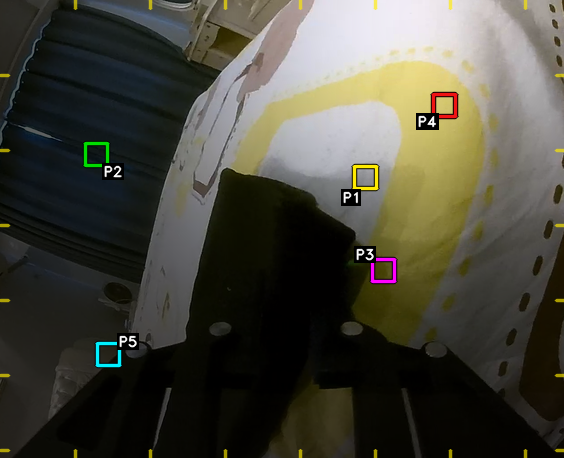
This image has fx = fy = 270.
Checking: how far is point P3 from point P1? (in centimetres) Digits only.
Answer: 4
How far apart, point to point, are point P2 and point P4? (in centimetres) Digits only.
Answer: 342
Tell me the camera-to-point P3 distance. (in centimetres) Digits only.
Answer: 9
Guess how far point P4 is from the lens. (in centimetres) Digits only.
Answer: 8
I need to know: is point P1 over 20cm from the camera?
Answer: nope
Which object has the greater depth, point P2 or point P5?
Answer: point P2
